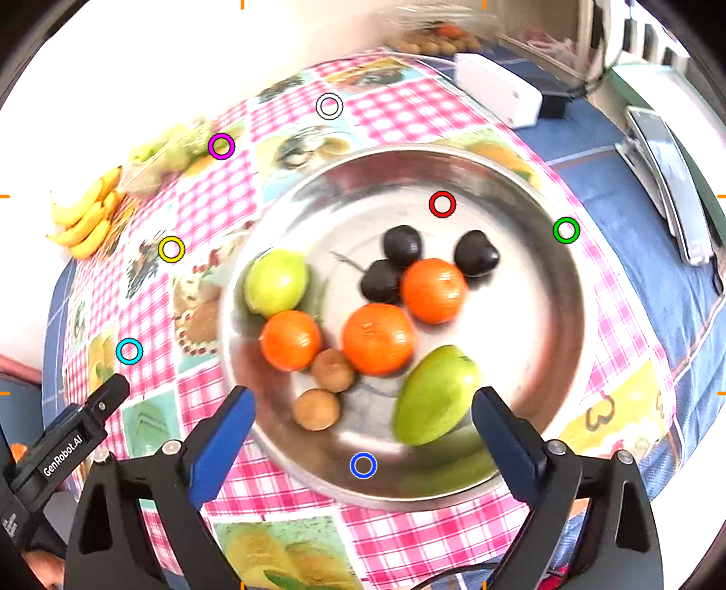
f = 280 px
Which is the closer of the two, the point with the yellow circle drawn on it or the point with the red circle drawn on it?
the point with the red circle drawn on it
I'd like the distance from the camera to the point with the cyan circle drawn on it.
about 23.6 cm
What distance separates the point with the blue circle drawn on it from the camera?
about 14.0 cm
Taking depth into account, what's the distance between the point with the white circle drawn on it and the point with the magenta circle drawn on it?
about 16.5 cm
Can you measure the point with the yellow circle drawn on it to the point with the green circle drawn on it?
about 37.1 cm
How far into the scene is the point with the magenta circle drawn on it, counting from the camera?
about 30.6 cm
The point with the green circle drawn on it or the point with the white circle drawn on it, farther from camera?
the point with the white circle drawn on it
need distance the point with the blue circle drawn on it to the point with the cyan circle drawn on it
about 28.7 cm
